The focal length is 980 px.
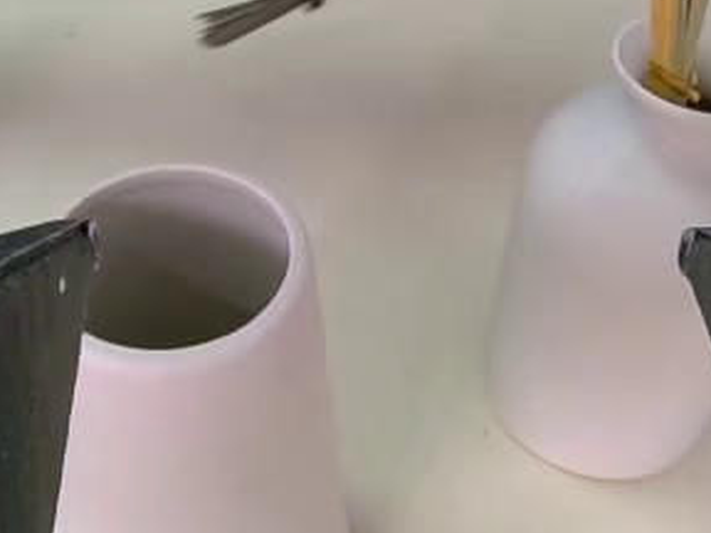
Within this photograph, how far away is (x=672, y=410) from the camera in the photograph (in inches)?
12.11

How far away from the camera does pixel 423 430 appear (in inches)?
13.42

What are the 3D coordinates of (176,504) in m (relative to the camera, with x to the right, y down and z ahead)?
(-0.039, 0.051, 0.215)

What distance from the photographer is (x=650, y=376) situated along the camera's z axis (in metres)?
0.292

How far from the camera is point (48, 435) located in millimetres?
87

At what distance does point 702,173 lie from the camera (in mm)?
252

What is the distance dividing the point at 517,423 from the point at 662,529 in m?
0.056

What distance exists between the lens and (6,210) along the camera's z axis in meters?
0.398

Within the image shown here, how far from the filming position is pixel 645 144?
253mm

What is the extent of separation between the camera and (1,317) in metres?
0.076

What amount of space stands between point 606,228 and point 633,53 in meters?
0.049

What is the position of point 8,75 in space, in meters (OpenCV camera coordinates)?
(-0.168, -0.092, 0.457)

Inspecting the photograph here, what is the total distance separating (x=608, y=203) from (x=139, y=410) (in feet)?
0.443

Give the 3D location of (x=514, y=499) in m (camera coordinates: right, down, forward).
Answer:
(0.051, 0.074, 0.326)

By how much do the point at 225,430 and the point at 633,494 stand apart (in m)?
0.180

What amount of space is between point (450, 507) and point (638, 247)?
0.111m

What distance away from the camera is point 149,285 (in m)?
0.233
